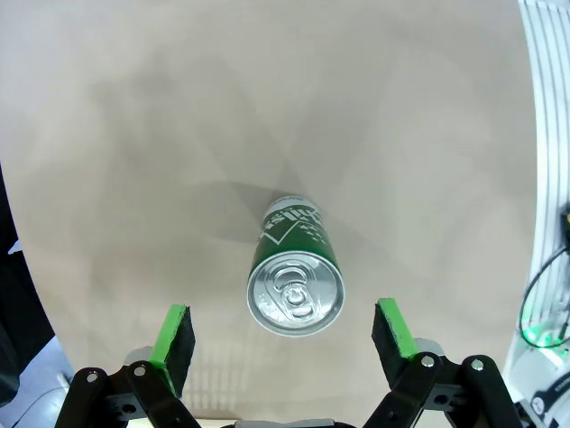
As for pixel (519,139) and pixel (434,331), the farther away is pixel (434,331).
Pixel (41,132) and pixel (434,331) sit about 18.9 inches from each other.
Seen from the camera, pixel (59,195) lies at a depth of 11.3 inches.
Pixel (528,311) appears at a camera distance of 18.9 inches.
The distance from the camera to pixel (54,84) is 10.1 inches.
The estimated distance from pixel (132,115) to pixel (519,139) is 14.9 inches.
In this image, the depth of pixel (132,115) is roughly 10.5 inches.
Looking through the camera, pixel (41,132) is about 10.6 inches away.
